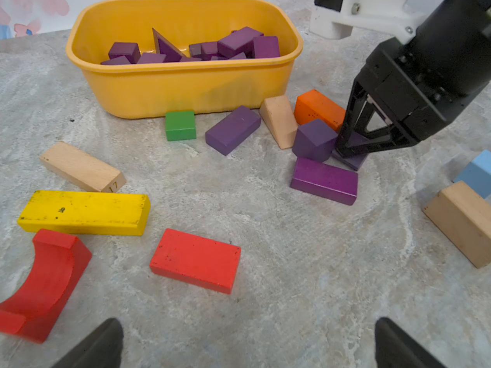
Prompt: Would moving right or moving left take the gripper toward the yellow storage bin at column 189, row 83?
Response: left

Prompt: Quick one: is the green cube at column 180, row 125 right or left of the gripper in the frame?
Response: left

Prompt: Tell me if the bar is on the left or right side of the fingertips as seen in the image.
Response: left

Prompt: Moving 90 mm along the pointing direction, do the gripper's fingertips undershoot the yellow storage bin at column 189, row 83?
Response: yes

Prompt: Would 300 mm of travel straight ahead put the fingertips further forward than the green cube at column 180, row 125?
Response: yes

